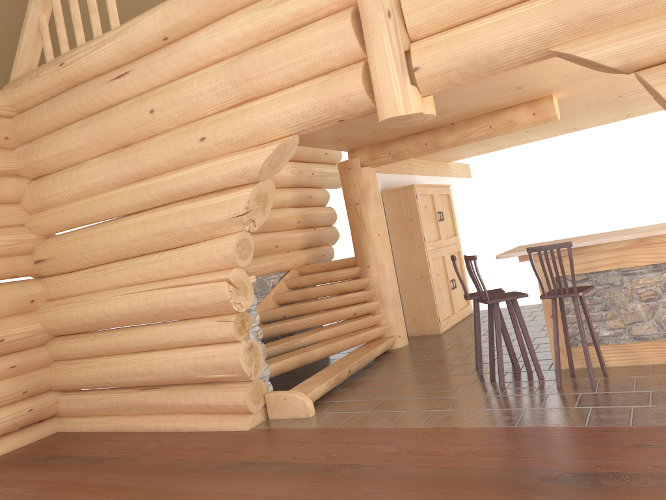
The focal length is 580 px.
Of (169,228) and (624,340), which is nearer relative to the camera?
(624,340)

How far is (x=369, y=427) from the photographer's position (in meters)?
5.19

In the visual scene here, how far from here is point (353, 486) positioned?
3989mm

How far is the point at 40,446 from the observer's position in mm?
6712

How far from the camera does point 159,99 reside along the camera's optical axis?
19.6 ft

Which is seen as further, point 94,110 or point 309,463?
point 94,110

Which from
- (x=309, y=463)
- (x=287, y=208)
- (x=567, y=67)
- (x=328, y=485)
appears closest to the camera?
(x=328, y=485)

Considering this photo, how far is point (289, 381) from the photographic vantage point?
7.69 m

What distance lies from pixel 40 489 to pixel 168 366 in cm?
163

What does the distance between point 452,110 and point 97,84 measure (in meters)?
4.16

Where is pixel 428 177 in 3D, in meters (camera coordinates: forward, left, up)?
(11.56, -1.92, 1.45)

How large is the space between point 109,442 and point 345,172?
483 centimetres

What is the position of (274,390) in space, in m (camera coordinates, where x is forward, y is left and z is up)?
(7.36, 0.75, -1.79)

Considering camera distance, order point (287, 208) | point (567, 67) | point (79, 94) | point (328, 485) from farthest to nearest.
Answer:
point (287, 208), point (79, 94), point (567, 67), point (328, 485)

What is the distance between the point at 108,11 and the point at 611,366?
656 centimetres

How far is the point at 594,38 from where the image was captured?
13.3ft

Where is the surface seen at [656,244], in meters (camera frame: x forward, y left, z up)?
(5.38, -3.02, 0.05)

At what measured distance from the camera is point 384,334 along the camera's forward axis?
8.59 m

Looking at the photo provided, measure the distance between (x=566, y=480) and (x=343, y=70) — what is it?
3572 mm

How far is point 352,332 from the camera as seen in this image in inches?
326

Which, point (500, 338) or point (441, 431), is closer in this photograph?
point (441, 431)

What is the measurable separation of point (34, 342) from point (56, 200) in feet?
5.89

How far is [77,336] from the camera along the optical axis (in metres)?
7.13
